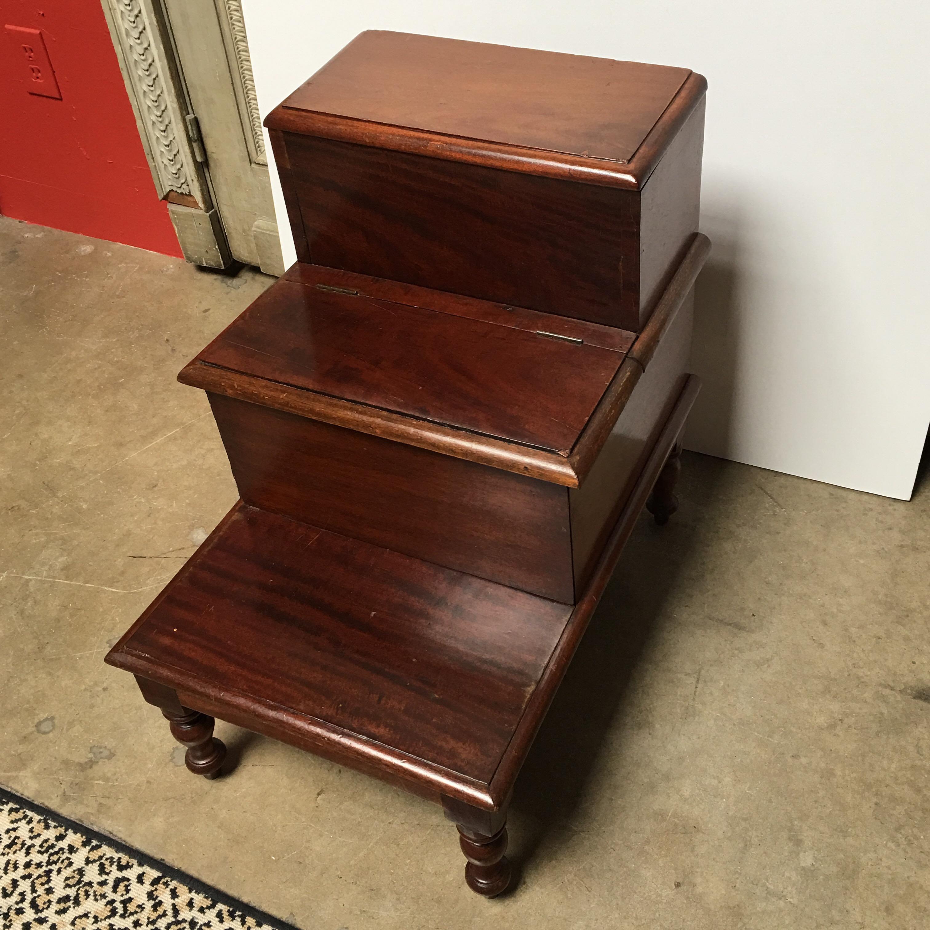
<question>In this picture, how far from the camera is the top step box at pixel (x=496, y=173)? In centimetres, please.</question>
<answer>173 cm.</answer>
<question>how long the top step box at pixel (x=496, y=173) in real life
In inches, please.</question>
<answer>18 in.</answer>
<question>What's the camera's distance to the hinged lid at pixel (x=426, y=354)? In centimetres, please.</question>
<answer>178 cm.</answer>
